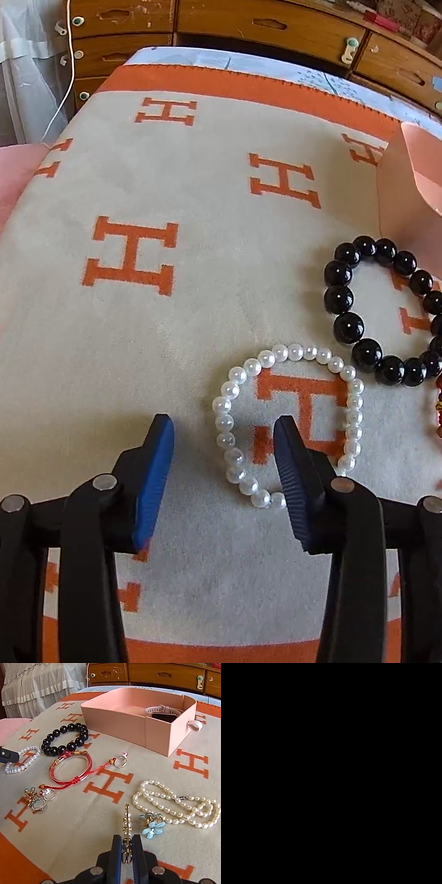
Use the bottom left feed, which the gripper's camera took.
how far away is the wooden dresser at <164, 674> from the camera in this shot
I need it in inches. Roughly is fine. 32 inches
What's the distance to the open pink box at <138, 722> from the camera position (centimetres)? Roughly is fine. 20 centimetres
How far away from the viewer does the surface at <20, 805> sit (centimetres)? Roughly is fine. 19 centimetres
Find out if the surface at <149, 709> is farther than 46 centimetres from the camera no
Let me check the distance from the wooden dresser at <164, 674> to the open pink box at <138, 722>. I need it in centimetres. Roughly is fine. 88 centimetres
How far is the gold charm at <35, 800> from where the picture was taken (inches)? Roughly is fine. 7 inches
